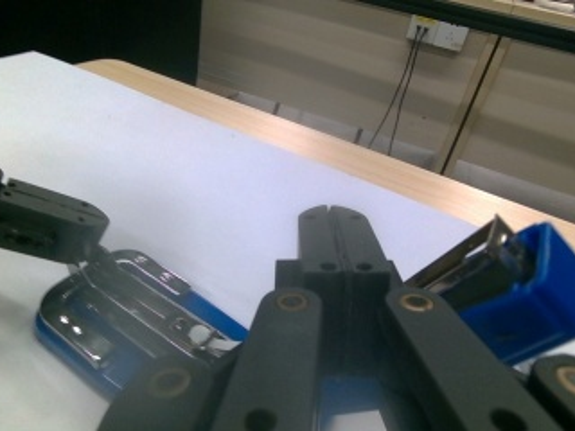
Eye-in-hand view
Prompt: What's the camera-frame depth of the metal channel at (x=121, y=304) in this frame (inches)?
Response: 6.3 inches

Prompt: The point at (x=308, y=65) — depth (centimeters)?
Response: 138.5 centimeters

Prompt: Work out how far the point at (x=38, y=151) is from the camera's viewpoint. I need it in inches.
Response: 11.4 inches

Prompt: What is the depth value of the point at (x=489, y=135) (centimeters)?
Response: 127.5 centimeters

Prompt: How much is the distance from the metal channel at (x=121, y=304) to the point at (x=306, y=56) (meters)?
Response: 1.354 meters

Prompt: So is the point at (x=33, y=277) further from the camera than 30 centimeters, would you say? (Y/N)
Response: N

